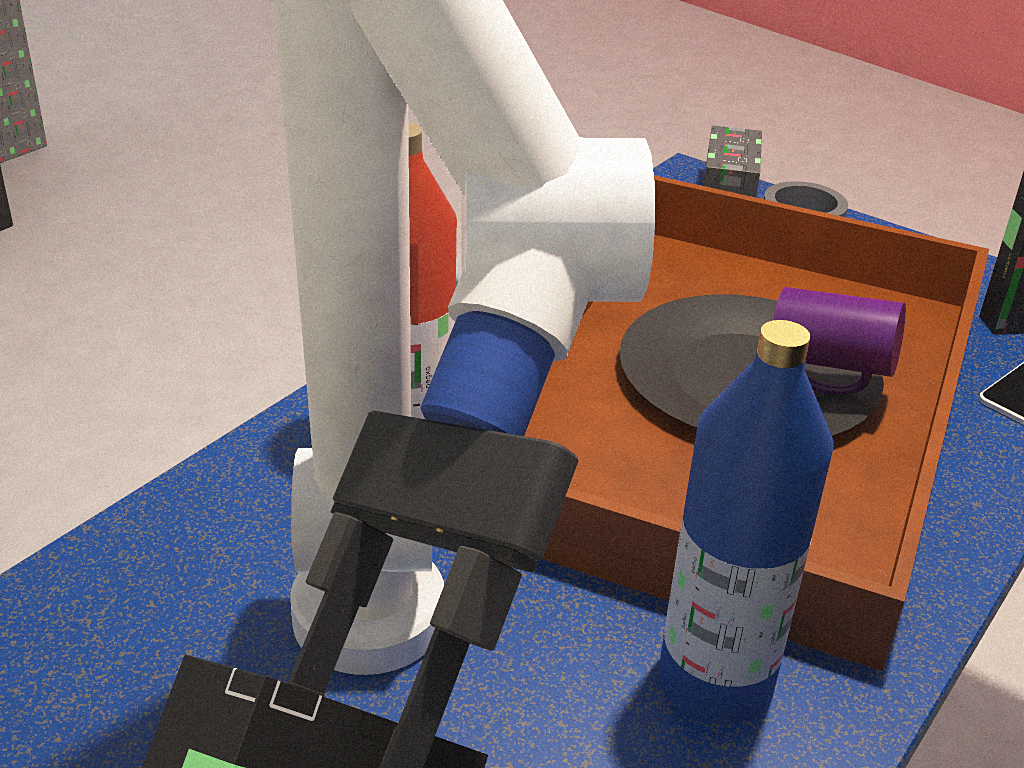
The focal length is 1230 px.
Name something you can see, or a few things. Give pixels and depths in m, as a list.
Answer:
- box (734, 160): 1.523 m
- mug (846, 333): 1.152 m

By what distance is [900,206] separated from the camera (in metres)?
3.448

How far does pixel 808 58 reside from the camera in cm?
438.9

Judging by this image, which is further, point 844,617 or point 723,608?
point 844,617

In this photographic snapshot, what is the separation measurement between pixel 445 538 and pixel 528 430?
565 mm

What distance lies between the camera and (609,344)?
129.9 centimetres

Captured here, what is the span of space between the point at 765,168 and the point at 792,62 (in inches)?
36.32

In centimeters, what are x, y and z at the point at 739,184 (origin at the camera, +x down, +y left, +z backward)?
(-24.5, -28.0, -151.0)

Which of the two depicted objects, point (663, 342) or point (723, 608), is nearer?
point (723, 608)

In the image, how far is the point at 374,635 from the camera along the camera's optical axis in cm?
90.6

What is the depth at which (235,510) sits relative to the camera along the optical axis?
106.5 centimetres

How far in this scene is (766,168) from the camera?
142.41 inches

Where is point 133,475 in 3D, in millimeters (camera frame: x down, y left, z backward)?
(176, 728, -2362)

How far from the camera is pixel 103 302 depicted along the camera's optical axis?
2.866 meters

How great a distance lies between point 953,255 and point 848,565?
1.604 feet

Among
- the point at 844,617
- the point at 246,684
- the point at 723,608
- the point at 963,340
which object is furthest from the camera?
the point at 963,340

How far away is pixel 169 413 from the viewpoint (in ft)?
8.292

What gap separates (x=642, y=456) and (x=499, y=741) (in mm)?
353
